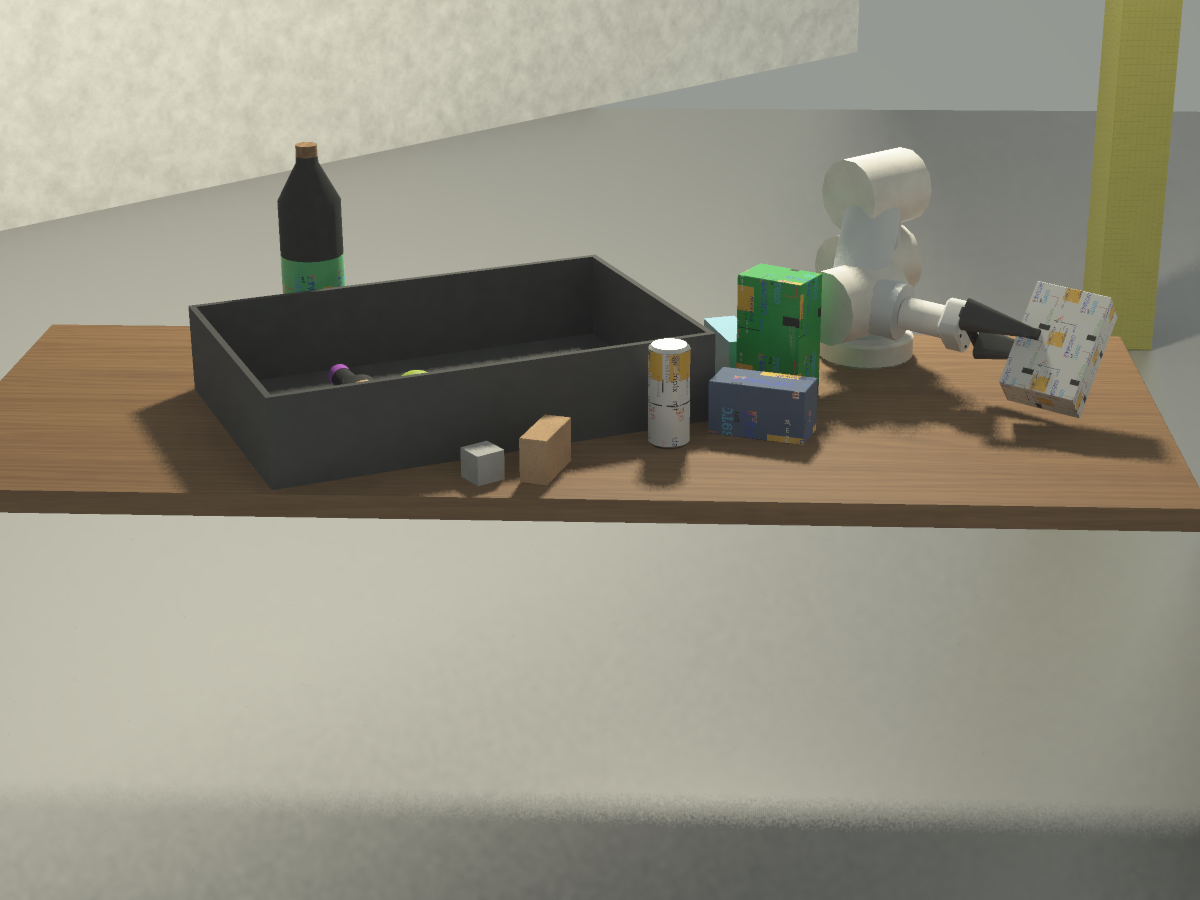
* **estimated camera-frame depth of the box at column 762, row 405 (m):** 2.81
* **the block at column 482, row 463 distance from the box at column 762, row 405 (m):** 0.38
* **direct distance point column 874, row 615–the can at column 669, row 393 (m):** 1.12
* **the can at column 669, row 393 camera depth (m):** 2.77
